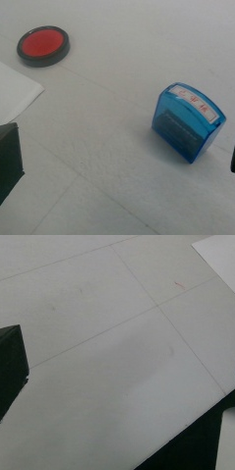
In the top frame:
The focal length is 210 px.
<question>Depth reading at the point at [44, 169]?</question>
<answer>~0.193 m</answer>
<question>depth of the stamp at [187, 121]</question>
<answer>~0.158 m</answer>
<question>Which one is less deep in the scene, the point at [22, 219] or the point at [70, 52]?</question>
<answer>the point at [22, 219]</answer>
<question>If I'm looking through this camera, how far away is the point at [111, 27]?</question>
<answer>~0.303 m</answer>
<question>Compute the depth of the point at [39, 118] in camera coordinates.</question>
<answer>~0.223 m</answer>
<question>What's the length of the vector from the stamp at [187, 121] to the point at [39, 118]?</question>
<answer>~0.149 m</answer>
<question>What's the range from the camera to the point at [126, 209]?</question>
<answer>~0.171 m</answer>
